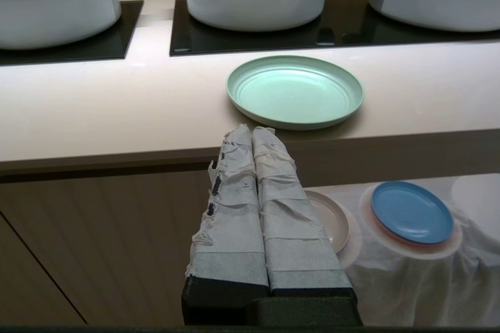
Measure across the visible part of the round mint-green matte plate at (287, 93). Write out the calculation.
Physical size ≈ 19.5 cm
Opposite edges: (228, 93), (364, 93)
Size in pixels = 364 - 228 = 136 px
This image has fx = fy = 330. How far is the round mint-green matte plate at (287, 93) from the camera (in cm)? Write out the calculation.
Depth = focal length · physical size / size in pixels = 330 · 19.5 / 136 = 47.3 cm
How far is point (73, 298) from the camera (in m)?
0.64
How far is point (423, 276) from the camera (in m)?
0.76
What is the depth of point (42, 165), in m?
0.41
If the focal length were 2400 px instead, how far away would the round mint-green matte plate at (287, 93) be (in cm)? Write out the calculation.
Depth = focal length · physical size / size in pixels = 2400 · 19.5 / 136 = 344.1 cm
